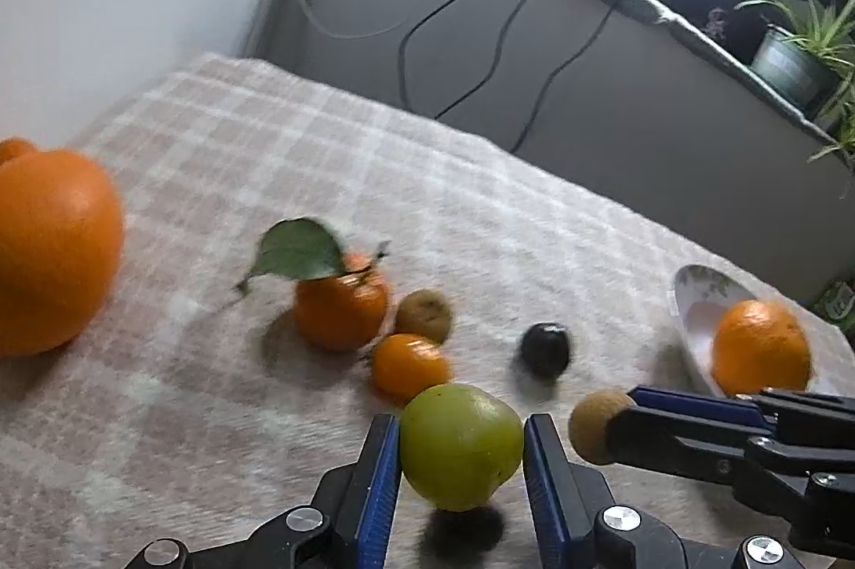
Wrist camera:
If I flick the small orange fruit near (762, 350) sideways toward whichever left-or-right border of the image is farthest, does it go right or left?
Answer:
left
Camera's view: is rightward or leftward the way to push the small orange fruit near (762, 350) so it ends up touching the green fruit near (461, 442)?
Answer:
leftward
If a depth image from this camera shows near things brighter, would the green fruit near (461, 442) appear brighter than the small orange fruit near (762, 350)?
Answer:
yes
